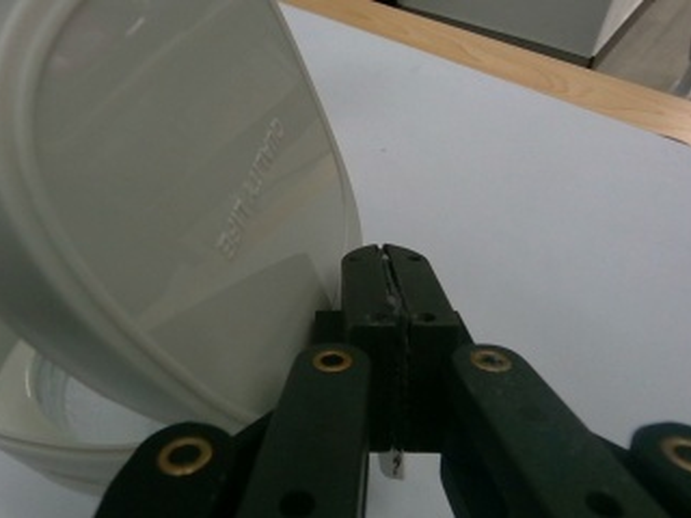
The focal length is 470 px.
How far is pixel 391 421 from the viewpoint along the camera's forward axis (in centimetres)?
8.2

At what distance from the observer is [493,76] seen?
41.5 cm

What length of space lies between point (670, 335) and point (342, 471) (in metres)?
0.230

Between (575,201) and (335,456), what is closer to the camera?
(335,456)

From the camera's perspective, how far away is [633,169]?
30.0 centimetres

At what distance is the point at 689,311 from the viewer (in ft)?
0.756

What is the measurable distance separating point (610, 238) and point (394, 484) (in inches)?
7.13

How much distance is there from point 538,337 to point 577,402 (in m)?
0.033

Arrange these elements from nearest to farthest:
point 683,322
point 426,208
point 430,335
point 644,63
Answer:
point 430,335 < point 683,322 < point 426,208 < point 644,63

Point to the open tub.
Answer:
[14, 415]

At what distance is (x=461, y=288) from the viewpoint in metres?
0.242

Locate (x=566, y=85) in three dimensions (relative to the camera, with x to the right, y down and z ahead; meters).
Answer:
(0.190, -0.150, 0.403)

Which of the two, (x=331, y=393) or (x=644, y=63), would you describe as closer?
(x=331, y=393)

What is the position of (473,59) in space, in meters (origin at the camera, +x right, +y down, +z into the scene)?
(0.119, -0.185, 0.435)

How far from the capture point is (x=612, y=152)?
312 mm

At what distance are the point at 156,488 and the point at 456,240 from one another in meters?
0.230

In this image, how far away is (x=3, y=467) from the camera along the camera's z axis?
0.619 ft

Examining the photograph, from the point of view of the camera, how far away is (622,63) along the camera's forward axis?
1.641 m
